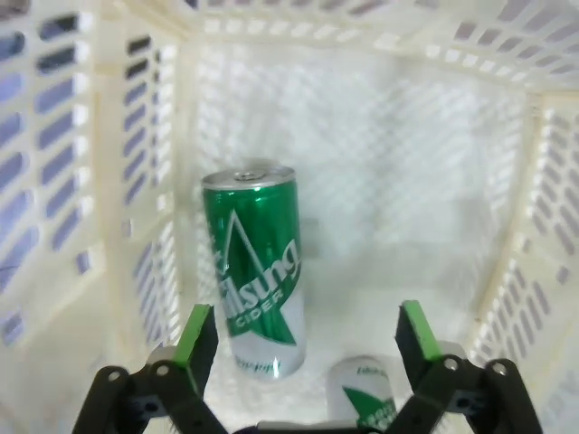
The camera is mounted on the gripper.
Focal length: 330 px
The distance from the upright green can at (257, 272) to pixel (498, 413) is 12.8 cm.
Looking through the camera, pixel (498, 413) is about 6.9 cm away.
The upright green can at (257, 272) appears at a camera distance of 16.7 cm.
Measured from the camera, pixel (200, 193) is 20.5 cm away.
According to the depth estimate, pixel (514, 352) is 16.9 cm from the camera.
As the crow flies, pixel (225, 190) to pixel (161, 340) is 11.1 cm.
